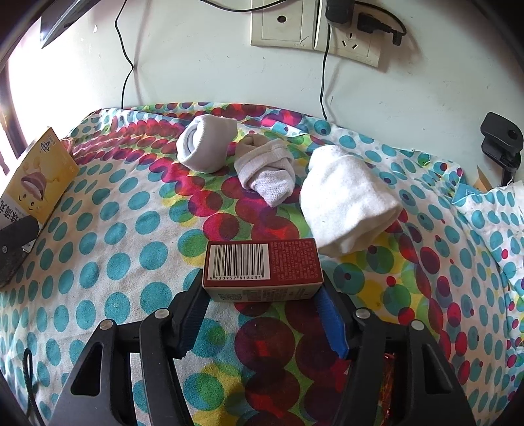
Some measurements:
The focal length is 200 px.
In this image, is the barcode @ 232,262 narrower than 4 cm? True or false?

true

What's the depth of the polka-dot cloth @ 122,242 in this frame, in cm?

14.0

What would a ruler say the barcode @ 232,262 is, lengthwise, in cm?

3.1

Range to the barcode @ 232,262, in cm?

10.2

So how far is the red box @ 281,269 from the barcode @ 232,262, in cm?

2.5

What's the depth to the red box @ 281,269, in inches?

3.9

